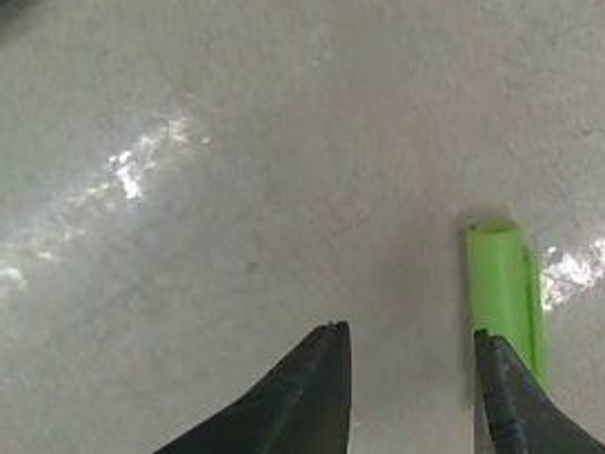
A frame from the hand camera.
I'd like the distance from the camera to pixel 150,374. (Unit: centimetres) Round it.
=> About 19 cm from the camera.
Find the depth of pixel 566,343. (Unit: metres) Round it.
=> About 0.18 m from the camera.
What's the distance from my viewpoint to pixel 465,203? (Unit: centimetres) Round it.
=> Somewhere near 17 cm.
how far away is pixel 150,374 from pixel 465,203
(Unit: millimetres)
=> approx 74 mm
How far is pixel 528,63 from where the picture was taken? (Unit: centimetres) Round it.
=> 16 cm or so.
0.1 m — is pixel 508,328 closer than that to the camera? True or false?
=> false
